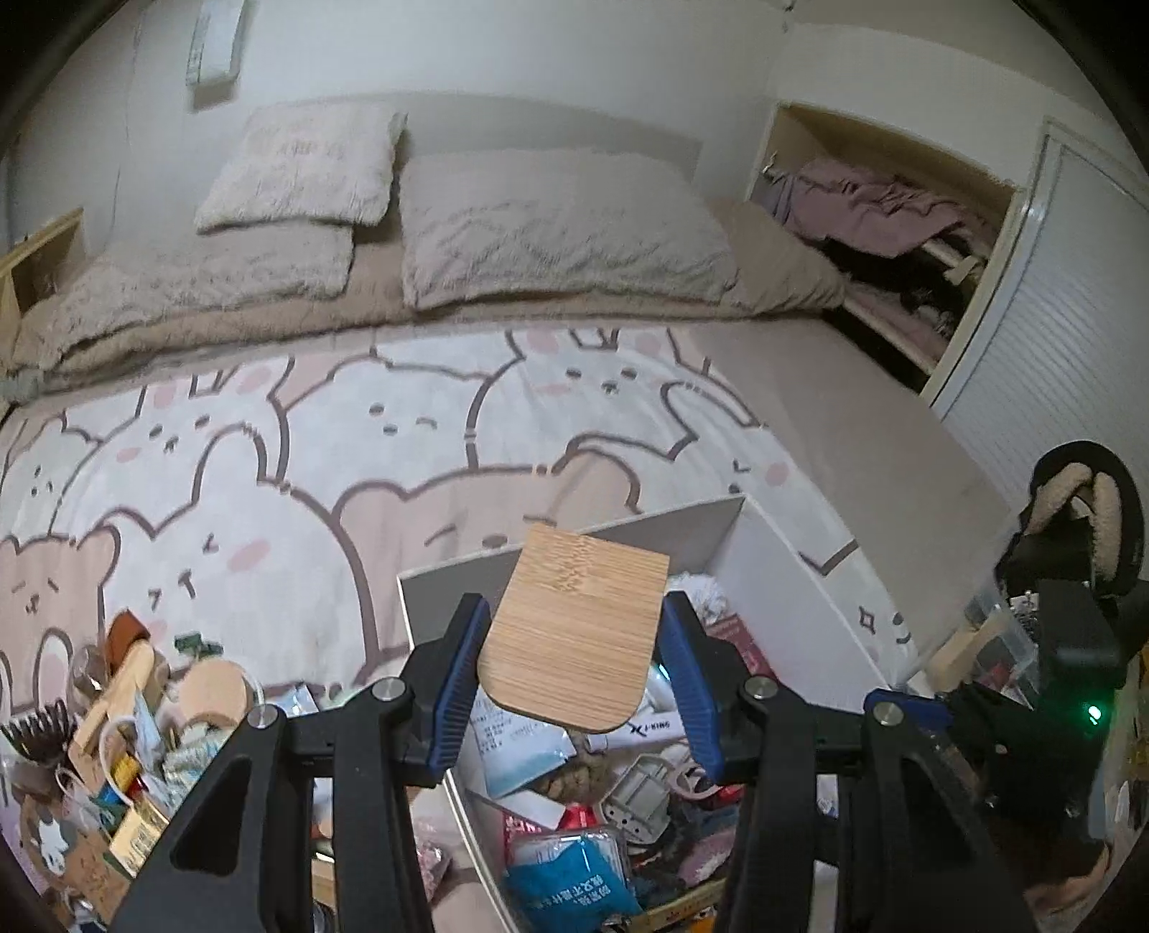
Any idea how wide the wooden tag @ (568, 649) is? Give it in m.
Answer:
0.042 m.
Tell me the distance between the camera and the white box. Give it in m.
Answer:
0.355 m.
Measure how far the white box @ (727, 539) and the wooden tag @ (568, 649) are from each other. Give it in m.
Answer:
0.281 m.
